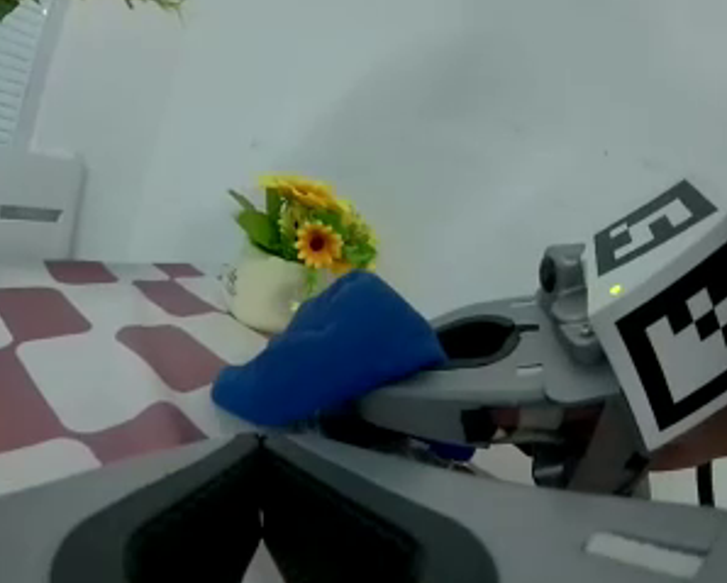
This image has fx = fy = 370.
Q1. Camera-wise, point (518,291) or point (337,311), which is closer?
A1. It looks like point (337,311) is nearer.

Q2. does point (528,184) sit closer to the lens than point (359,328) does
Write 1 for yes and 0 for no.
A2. 0

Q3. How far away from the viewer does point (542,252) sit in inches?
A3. Approximately 16.3 inches.

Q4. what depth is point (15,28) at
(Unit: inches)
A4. Around 12.7 inches.

